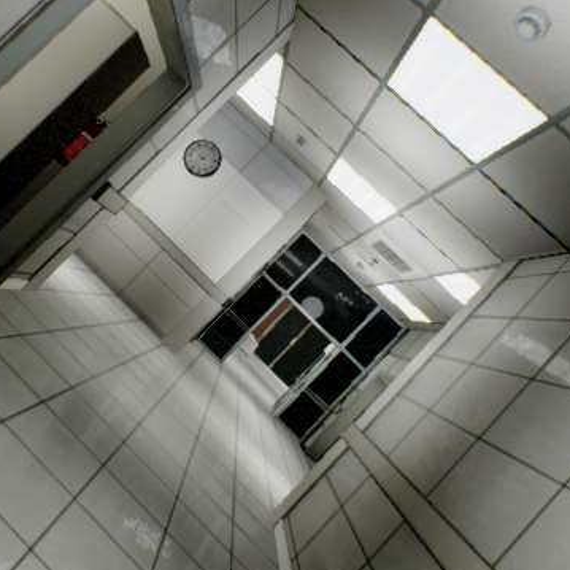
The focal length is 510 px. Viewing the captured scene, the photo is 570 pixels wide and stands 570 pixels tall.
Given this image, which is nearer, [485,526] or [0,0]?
[0,0]

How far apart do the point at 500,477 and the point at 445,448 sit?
651 millimetres

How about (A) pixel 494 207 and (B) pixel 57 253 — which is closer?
(B) pixel 57 253

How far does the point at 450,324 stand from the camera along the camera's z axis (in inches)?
199

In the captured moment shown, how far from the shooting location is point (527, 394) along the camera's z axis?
3.21 meters

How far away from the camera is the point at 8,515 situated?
1.91m

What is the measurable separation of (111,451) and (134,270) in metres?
4.67

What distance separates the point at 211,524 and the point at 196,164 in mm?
5349

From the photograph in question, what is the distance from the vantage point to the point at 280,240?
761 centimetres

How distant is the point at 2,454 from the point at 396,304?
28.2ft

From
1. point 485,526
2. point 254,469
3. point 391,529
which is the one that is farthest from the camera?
point 254,469

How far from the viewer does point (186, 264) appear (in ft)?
24.4

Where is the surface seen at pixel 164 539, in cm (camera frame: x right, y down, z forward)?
(-67, 136, 280)

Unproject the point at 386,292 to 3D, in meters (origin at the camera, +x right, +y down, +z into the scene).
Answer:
(1.88, 0.11, 9.93)

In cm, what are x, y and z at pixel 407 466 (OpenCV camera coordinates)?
(81, 122, 368)

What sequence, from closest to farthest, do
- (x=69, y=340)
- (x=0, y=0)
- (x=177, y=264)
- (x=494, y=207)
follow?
(x=0, y=0) → (x=69, y=340) → (x=494, y=207) → (x=177, y=264)

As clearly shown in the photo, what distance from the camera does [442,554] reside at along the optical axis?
2624 mm

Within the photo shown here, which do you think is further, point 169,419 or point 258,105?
point 258,105

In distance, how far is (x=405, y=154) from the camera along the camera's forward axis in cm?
486

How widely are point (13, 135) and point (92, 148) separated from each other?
0.64 meters

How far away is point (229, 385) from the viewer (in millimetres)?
9403

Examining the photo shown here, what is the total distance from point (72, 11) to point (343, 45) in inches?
104

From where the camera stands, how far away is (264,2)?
3.59 meters
